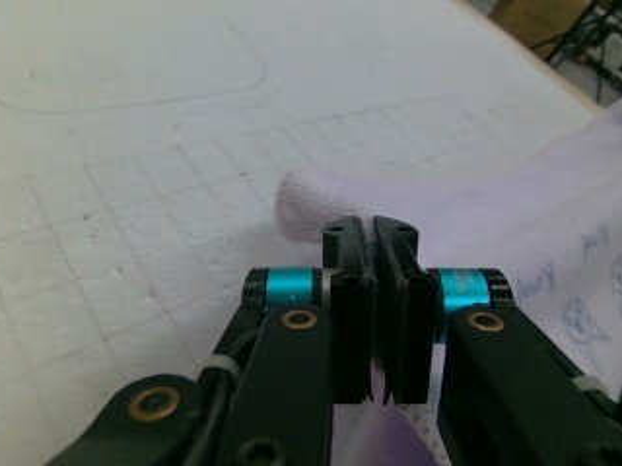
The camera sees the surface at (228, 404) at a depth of 0.061 meters.
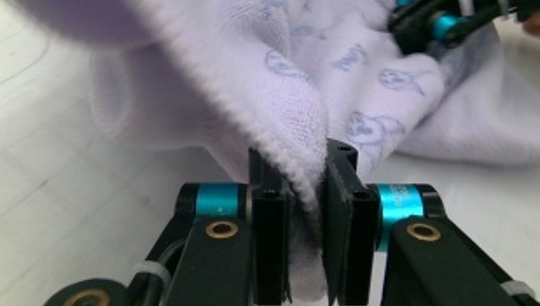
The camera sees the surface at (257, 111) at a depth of 0.092 meters.
